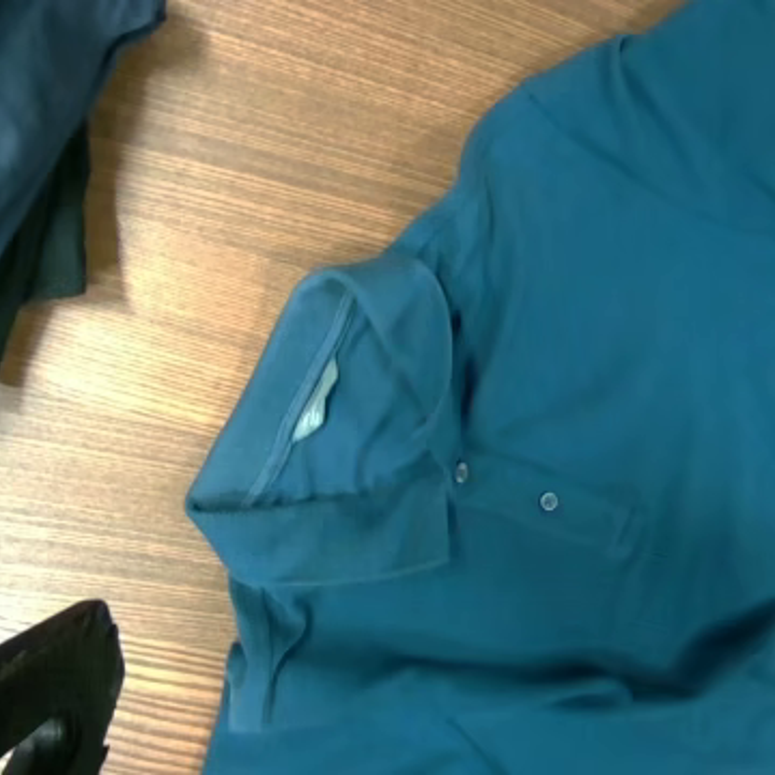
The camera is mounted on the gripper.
- How much approach distance remains between the fingertips and the collar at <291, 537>? Reply in plain English.
- Looking down the gripper's axis, the fingertips are behind the collar by 0.239 m.
- Where does the blue fabric at <758, 438> sit, left or right, with respect to the gripper? Reply in plain English.
- Horizontally, the blue fabric at <758, 438> is offset from the gripper to the right.
- Tool tip moves 0.6 m along its heading. Still short of the blue fabric at <758, 438> afterwards? Return a boolean.
- False
- Is the collar left or right of the robot hand? Reply in plain English.
- To line up with the collar, the gripper must shift left.
